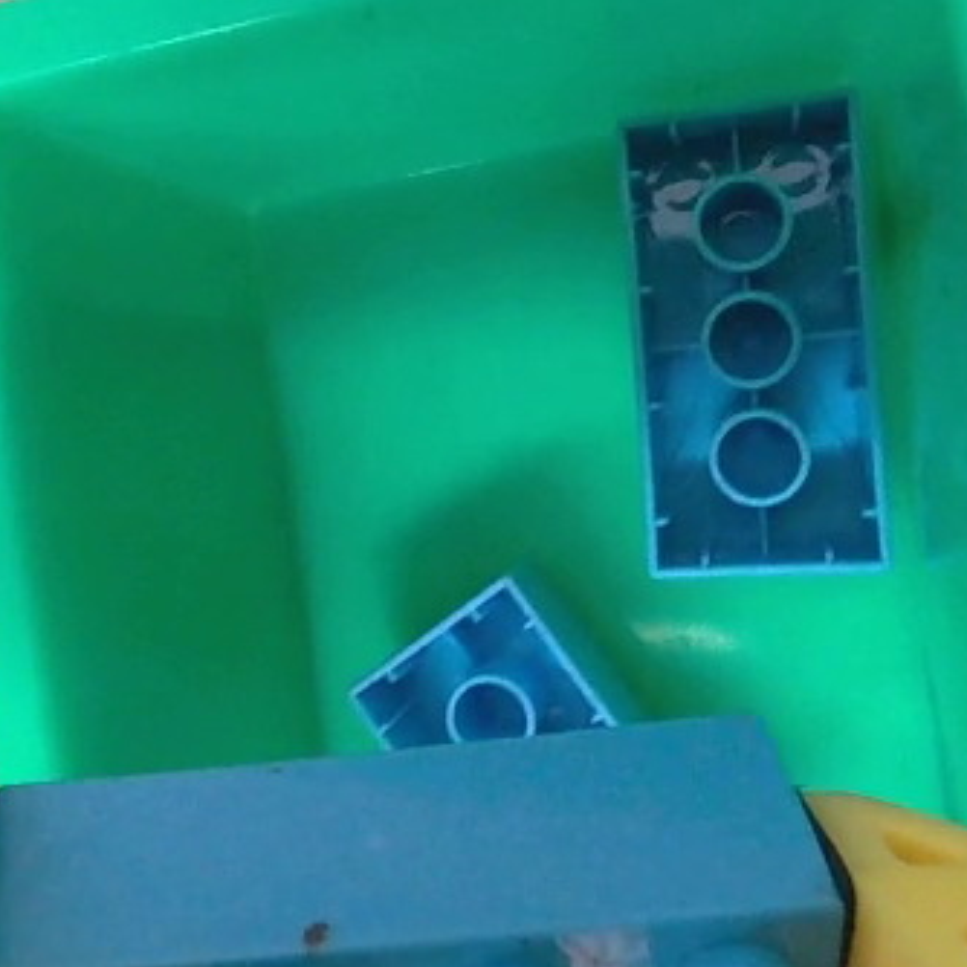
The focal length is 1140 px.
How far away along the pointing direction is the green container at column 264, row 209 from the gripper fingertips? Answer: approx. 4.9 inches
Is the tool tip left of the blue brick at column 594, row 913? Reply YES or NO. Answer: YES
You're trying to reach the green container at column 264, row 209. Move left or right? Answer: left
